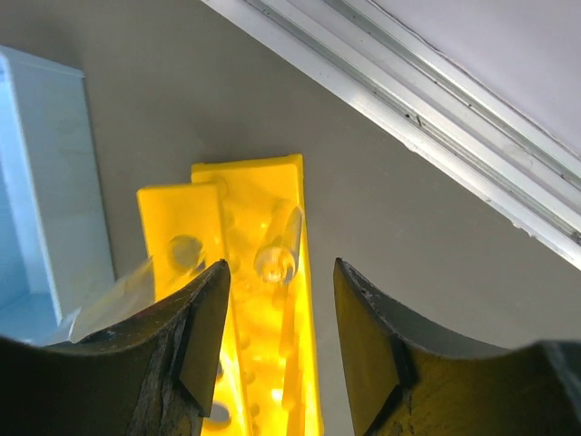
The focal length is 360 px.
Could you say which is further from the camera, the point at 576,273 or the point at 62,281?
the point at 576,273

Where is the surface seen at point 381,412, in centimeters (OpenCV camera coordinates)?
(2.0, 4.2, 7.7)

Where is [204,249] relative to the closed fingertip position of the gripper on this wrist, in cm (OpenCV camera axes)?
(-3.8, -0.6, 2.5)

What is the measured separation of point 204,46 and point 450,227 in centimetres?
21.4

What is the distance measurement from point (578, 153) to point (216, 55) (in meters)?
0.292

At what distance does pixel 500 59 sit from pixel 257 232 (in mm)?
223

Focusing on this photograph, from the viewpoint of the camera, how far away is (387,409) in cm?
7.2

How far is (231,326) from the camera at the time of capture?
0.202m

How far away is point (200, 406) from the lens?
99 mm

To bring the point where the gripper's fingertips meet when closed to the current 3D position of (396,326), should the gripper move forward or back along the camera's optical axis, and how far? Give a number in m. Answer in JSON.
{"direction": "back", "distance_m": 0.066}

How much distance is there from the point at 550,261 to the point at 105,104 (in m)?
0.343

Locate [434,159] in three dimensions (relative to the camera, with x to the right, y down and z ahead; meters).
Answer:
(0.103, -0.044, 0.253)

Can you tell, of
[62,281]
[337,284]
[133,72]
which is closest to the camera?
[337,284]

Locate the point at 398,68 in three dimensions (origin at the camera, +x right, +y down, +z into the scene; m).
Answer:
(0.081, -0.114, 0.265)

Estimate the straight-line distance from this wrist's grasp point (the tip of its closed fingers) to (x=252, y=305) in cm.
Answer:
12.2

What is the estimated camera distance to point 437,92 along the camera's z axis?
0.887ft

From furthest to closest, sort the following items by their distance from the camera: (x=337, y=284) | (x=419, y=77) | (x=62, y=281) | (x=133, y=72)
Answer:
(x=419, y=77)
(x=133, y=72)
(x=62, y=281)
(x=337, y=284)

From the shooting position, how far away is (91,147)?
0.833 feet

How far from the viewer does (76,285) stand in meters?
0.229

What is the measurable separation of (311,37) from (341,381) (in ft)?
0.874

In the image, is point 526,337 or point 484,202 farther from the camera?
point 526,337

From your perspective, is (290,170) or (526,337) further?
(526,337)

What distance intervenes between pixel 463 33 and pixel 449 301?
0.201 meters

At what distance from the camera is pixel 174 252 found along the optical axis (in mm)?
171

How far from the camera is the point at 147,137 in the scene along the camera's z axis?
0.833ft

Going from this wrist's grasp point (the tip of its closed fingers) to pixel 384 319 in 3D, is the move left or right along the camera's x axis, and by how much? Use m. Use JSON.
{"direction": "right", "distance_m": 0.027}

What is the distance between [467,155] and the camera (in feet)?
0.860
